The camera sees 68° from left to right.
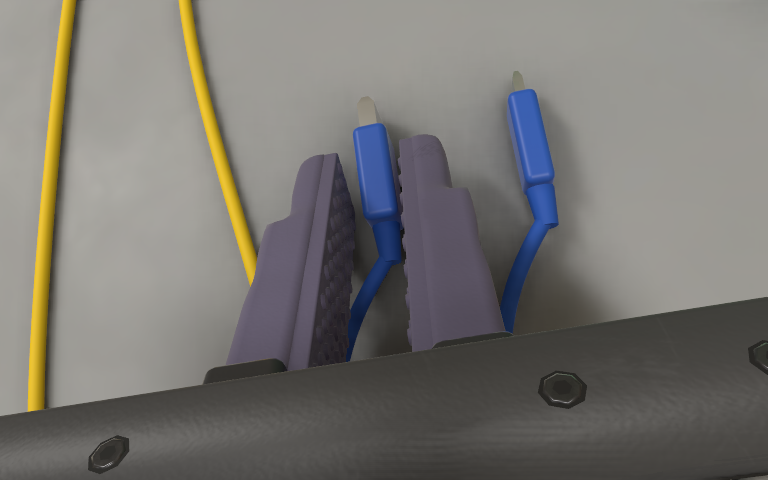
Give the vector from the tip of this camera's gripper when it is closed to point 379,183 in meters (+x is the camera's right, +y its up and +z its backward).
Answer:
(0.001, -0.002, 0.009)

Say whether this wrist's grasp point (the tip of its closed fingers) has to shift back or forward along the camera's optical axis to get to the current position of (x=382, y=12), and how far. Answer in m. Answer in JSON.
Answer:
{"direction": "forward", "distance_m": 0.024}

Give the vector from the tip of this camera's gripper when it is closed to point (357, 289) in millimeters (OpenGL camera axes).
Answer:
(-5, -30, -1)

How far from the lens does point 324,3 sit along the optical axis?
18.0 cm

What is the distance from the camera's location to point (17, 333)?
0.550 ft

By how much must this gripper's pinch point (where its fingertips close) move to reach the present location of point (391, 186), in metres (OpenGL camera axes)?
(0.004, -0.003, 0.009)

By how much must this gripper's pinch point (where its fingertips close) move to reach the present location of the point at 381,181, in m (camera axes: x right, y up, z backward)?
(0.001, -0.002, 0.009)

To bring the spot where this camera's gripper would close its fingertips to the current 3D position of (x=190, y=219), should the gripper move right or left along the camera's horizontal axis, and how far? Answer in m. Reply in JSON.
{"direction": "left", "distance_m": 0.055}

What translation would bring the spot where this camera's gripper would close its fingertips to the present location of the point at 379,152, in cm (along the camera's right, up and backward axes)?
(0.1, 0.6, 0.7)

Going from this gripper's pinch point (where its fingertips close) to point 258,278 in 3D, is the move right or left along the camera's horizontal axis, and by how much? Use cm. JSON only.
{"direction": "left", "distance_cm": 2.2}

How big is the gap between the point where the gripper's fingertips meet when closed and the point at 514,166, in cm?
3.8

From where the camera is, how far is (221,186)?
0.17m

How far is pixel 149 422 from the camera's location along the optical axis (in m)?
0.07

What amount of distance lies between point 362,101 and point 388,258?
1.70 inches

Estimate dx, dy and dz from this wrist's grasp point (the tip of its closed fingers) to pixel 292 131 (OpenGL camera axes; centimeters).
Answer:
(-2.5, 1.6, -1.8)

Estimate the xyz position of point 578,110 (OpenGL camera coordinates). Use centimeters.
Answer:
(5.3, 3.5, -15.6)

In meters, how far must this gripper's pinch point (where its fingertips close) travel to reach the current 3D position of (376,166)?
0.008

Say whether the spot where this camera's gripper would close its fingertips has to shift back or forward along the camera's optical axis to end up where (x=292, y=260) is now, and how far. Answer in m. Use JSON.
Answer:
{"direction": "back", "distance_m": 0.042}
